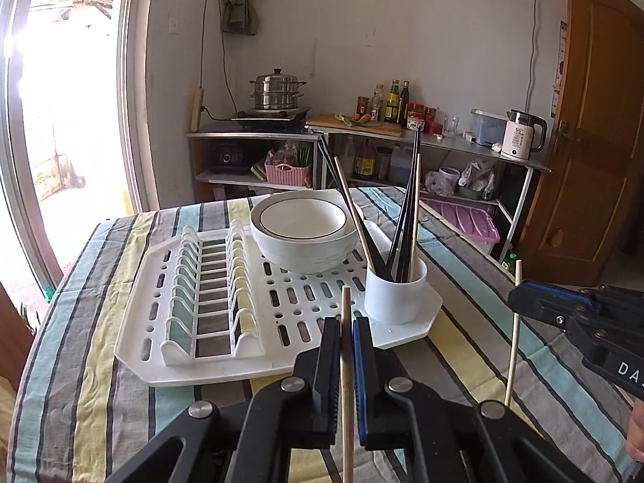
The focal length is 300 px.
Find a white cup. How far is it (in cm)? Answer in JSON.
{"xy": [390, 302], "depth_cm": 31.8}
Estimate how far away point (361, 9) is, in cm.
130.7
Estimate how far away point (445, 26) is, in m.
1.279
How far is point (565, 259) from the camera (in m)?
1.529
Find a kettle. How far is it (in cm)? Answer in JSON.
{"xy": [520, 127], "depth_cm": 112.7}
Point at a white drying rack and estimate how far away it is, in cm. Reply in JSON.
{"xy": [210, 311], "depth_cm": 33.1}
